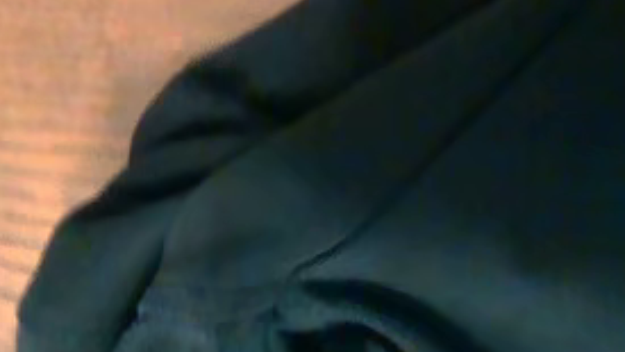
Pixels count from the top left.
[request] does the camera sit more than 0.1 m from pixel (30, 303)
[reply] yes
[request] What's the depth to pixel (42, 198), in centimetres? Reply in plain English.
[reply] Pixel (42, 198) sits 20.5 cm from the camera.
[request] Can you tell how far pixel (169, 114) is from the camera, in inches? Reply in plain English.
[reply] Pixel (169, 114) sits 7.6 in from the camera.
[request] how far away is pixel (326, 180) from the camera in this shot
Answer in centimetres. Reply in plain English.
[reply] Pixel (326, 180) has a depth from the camera of 17.9 cm.
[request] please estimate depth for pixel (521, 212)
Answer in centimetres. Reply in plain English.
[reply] The camera sees pixel (521, 212) at a depth of 17.5 cm.
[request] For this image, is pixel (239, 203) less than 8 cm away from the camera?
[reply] no
